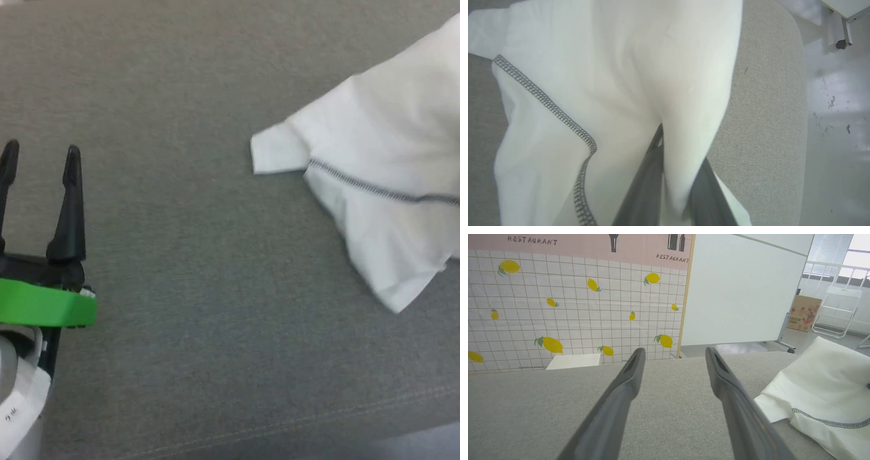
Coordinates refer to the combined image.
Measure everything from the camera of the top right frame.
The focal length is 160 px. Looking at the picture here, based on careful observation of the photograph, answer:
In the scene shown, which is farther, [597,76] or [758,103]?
[758,103]

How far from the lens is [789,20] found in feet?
0.980

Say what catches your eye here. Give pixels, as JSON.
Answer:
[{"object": "floor", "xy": [835, 141]}]

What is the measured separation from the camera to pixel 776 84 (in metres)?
0.247

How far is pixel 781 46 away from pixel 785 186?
0.235 metres

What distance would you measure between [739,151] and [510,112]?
0.805 ft

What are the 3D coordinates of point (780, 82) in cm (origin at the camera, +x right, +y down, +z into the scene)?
(18.4, -5.1, 25.2)

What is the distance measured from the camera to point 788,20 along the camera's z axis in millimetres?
297

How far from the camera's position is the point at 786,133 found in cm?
23.9

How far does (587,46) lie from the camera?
14.3cm

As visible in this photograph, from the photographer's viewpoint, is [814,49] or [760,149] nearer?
[760,149]

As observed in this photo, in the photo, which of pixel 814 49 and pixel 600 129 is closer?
pixel 600 129

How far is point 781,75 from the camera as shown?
25.5 centimetres

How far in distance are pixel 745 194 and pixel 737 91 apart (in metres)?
0.140

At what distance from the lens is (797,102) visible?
0.858 feet

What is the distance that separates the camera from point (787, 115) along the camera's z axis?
0.808ft

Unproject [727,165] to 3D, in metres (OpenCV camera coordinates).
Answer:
(0.076, 0.068, 0.199)

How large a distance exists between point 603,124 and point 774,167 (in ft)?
0.783
